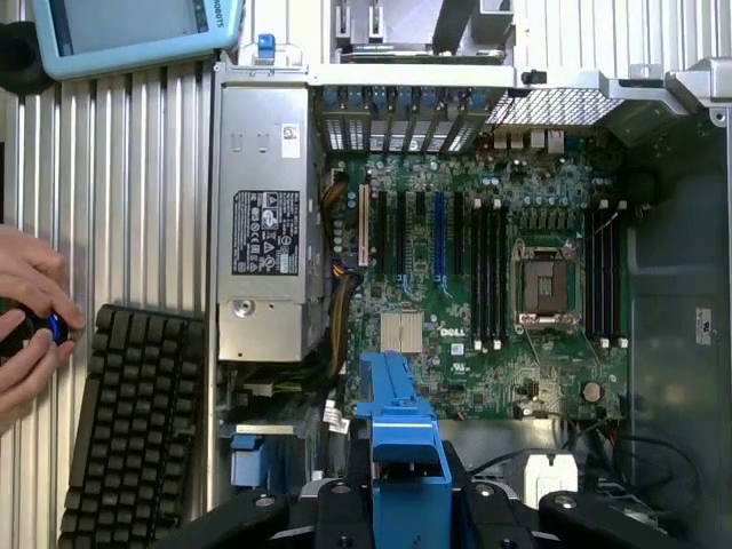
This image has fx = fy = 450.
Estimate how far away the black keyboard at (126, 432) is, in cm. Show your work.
True size ≈ 12.0 cm
Edge pixels: (80, 425), (191, 444)
Size in pixels = √((191 - 80)² + (444 - 425)²) = 113 px
Distance from the camera = focal length · true size / size in pixels = 450 · 12.0 / 113 = 47.8 cm
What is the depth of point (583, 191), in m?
0.490
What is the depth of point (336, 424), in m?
0.423
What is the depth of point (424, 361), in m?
0.483
